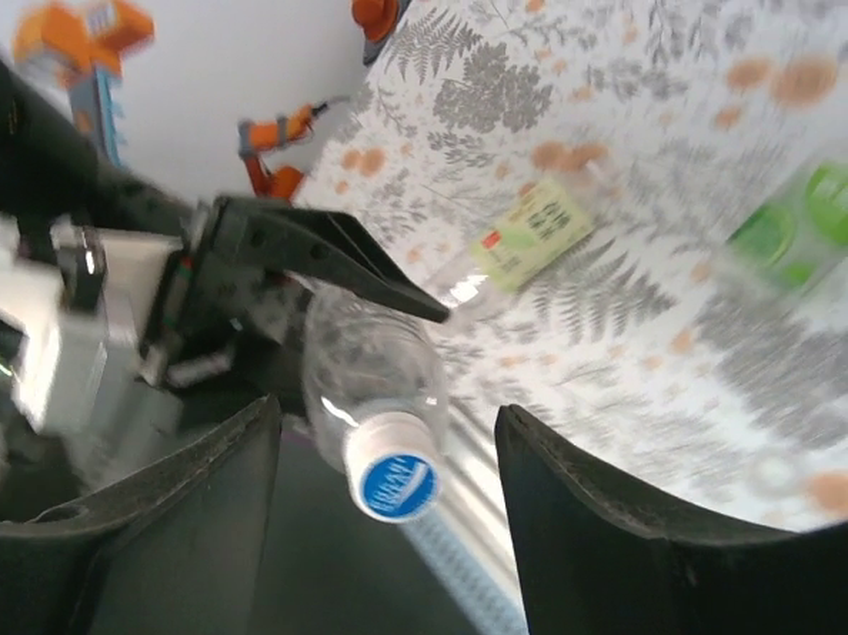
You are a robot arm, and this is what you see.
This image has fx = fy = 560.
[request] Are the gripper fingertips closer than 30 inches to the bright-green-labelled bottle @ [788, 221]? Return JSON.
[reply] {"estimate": true}
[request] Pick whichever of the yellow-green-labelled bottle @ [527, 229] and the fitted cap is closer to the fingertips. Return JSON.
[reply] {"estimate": "fitted cap"}
